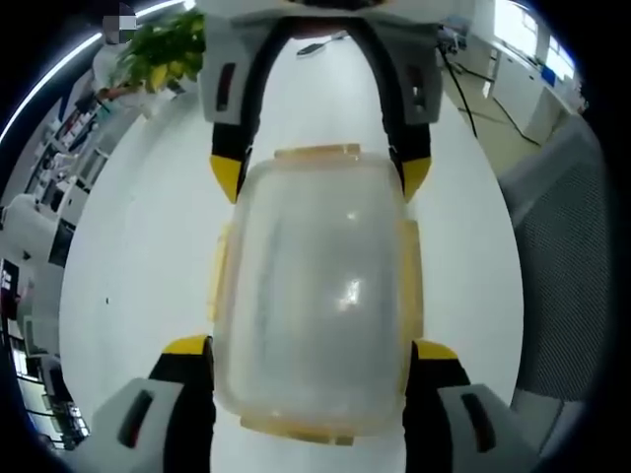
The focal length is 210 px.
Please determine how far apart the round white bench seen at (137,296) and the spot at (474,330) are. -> 40.2 cm
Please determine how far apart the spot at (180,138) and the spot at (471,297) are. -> 53.2 cm
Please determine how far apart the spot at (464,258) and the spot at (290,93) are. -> 37.1 cm
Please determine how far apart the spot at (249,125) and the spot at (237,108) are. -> 1.3 cm
